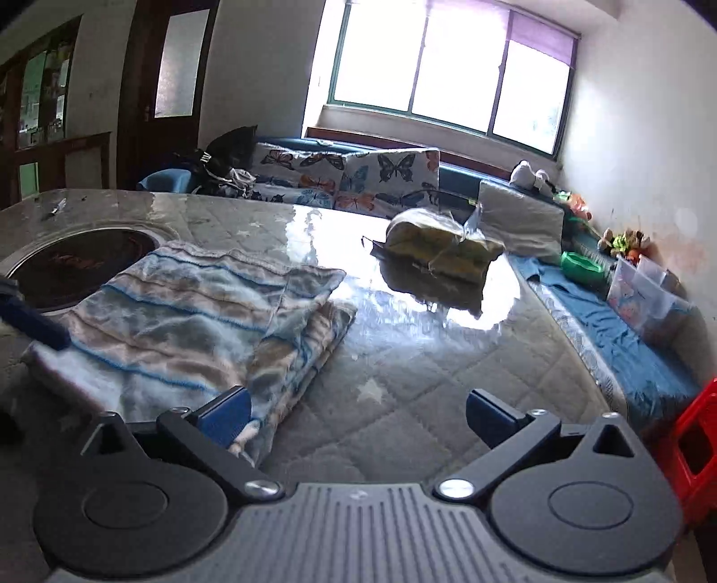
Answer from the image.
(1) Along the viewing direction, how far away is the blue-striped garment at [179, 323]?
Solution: approx. 0.205 m
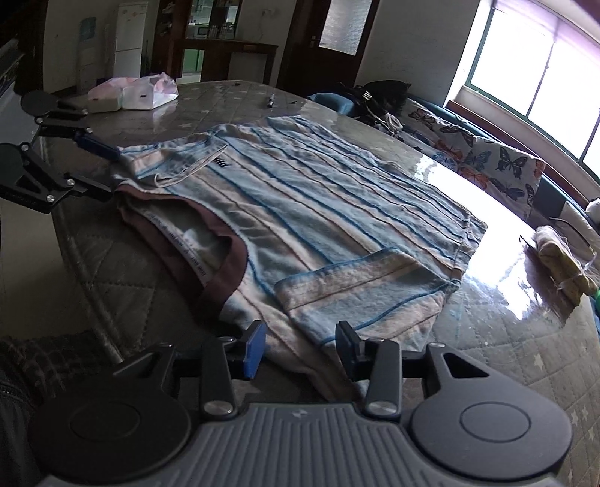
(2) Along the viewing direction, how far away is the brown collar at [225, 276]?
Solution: approx. 0.195 m
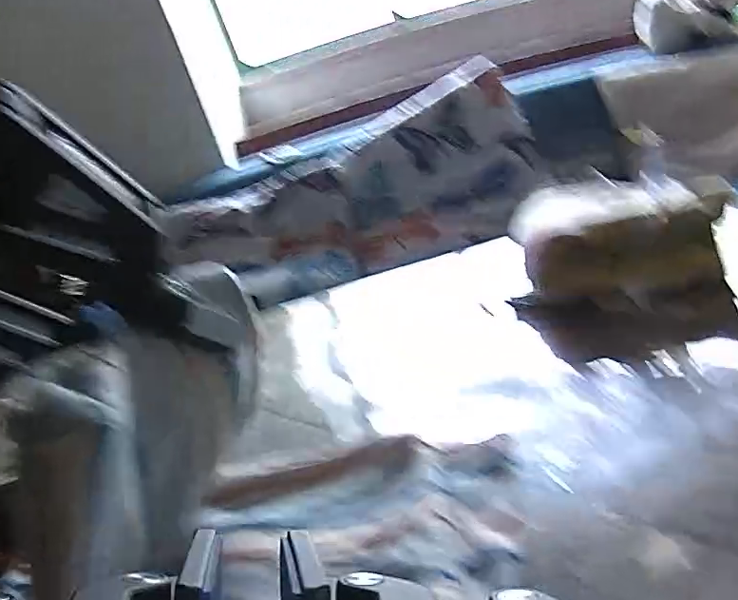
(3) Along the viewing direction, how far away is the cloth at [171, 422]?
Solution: approx. 0.223 m
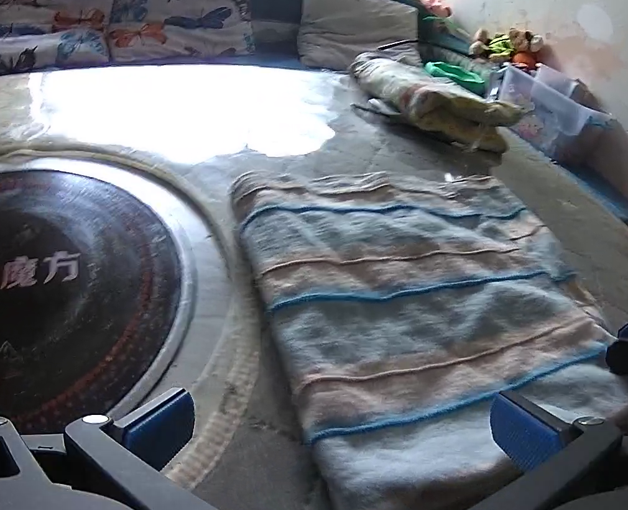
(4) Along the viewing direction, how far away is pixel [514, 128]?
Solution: approx. 1.689 m
